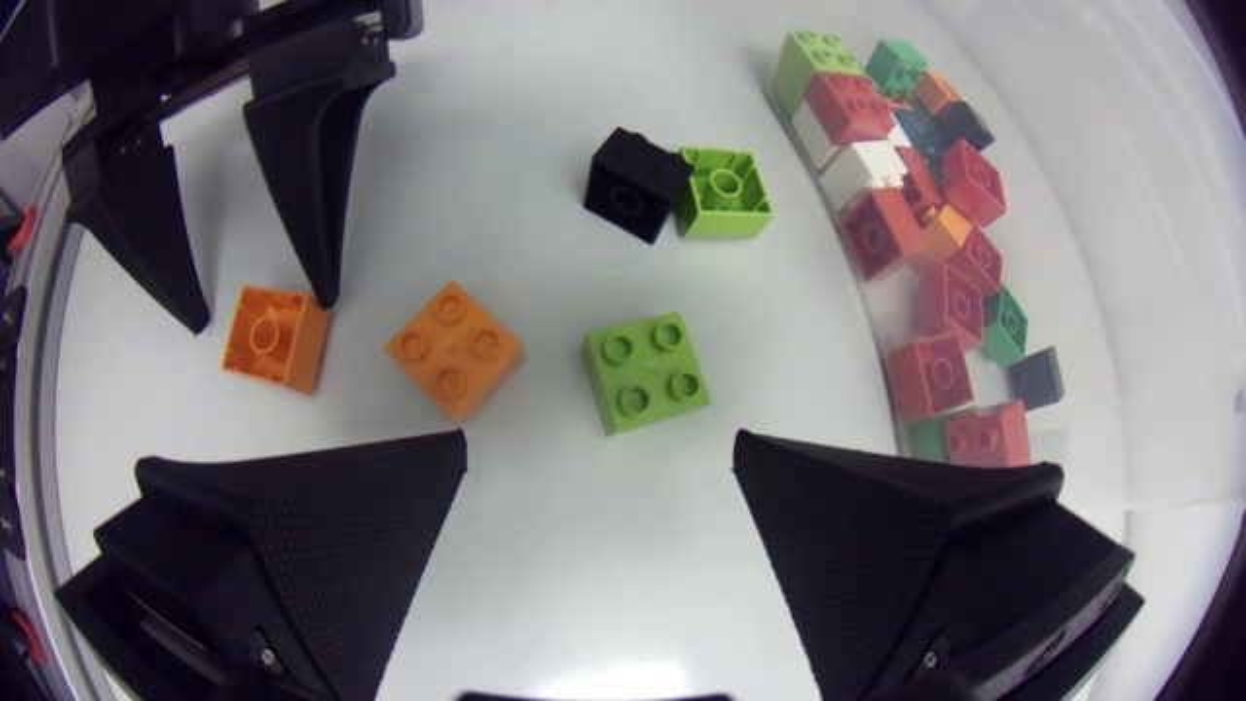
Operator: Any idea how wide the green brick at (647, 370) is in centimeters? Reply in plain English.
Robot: The width across the green brick at (647, 370) works out to 3.2 cm.
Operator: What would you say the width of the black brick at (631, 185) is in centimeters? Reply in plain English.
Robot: Measured across, the black brick at (631, 185) comes to 3.1 cm.
